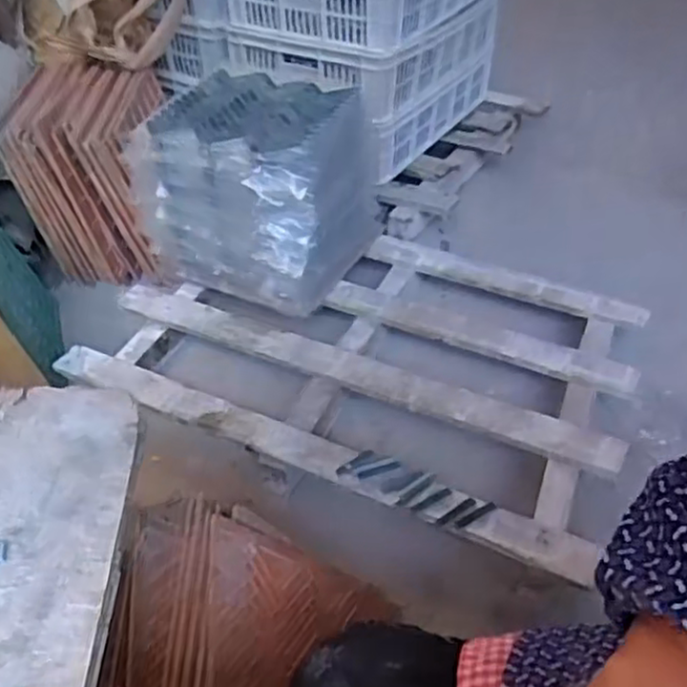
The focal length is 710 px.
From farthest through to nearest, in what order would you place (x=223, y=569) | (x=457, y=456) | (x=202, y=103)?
(x=202, y=103) > (x=457, y=456) > (x=223, y=569)

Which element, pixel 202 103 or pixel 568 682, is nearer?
pixel 568 682

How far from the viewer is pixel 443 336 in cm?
127.5

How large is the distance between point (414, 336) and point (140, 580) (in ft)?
2.359

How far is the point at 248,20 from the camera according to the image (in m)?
1.814

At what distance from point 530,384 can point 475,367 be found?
0.318 feet

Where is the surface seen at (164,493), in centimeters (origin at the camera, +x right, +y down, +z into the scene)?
(-29.7, 25.0, 118.0)

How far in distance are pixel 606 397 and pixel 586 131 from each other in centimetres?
137.6

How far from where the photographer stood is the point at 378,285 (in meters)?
1.447

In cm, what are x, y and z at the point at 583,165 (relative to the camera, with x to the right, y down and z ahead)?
(74.4, -55.2, 220.2)

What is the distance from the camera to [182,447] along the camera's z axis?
3.905 feet

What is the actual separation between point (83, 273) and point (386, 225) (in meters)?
0.674

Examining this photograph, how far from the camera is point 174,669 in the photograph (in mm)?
637

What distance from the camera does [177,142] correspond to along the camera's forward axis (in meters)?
1.120

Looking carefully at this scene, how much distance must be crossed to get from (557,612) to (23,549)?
0.684m

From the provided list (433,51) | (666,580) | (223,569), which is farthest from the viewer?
(433,51)

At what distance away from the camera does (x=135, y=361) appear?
1234 millimetres

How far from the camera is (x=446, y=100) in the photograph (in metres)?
2.057

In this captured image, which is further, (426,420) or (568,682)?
(426,420)

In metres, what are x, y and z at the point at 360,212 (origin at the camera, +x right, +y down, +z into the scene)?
(0.036, -0.280, 1.514)

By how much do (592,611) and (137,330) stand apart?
2.891ft

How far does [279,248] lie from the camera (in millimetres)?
1199

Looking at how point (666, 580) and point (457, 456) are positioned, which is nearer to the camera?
point (666, 580)
